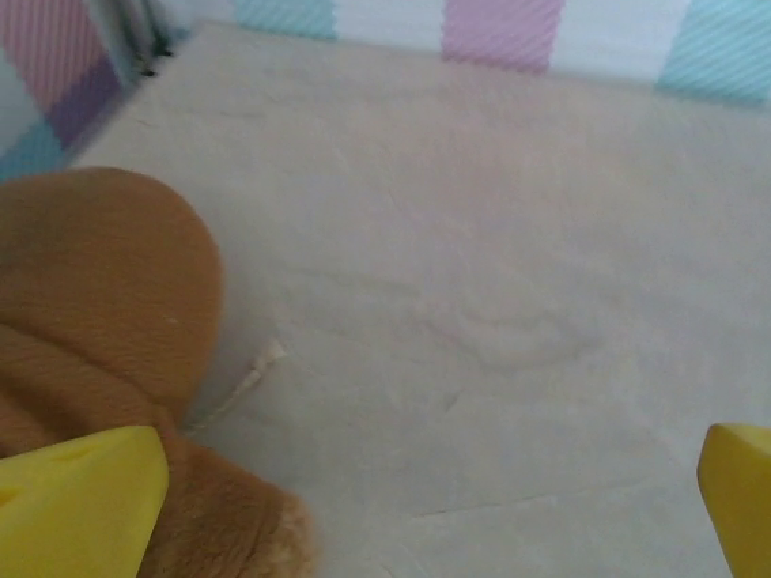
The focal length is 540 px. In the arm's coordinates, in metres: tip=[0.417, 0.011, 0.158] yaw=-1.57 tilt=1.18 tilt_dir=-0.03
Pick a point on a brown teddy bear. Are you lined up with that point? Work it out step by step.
Brown teddy bear: pixel (95, 293)
Going straight down, the gripper lands: below the picture
Gap right in the picture ≈ -0.101 m
Gap up in the picture ≈ 0.066 m
Picture right, in the arm's axes = (cos(yaw), sin(yaw)) = (cos(-1.57), sin(-1.57)) = (0.001, -1.000)
Picture up, in the arm's axes = (-sin(yaw), cos(yaw)) = (1.000, 0.001)
Move = gap right × picture right + gap up × picture up = -0.101 × (0.001, -1.000) + 0.066 × (1.000, 0.001) = (0.066, 0.101) m
Target = tip + move = (0.417, 0.011) + (0.066, 0.101) = (0.483, 0.112) m
Length of the move = √(0.066² + 0.101²) = 0.121 m
Lined up (within 0.02 m)? 0.121 ≥ 0.02, so no
